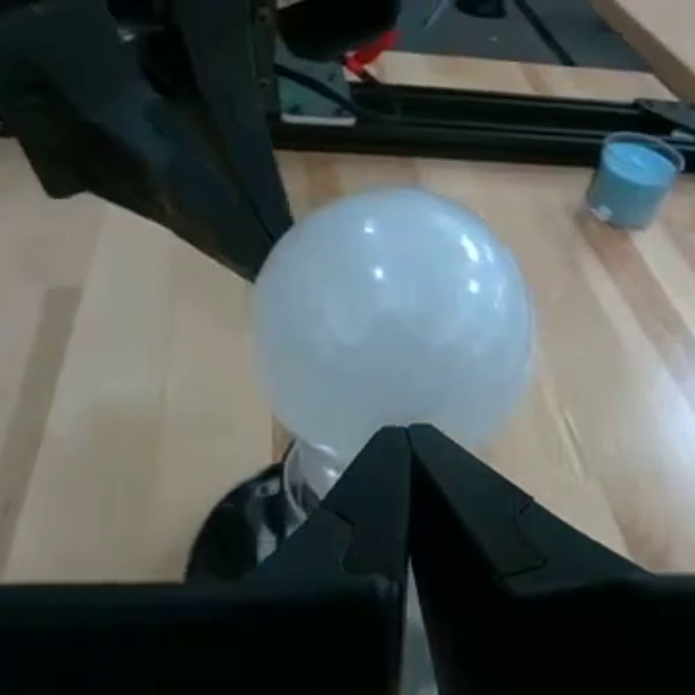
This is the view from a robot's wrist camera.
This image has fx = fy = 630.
Q1. Which of the blue candle or the bulb could the wrist camera touch with a shorter straight move?
A1. the bulb

Q2. Told to pick the object farther left in the photo, which should the robot choose: the bulb or the blue candle?
A2. the bulb

Q3. To slide the blue candle toward the bulb, which way do I push it, left or right, from the camera's view?
A3. left

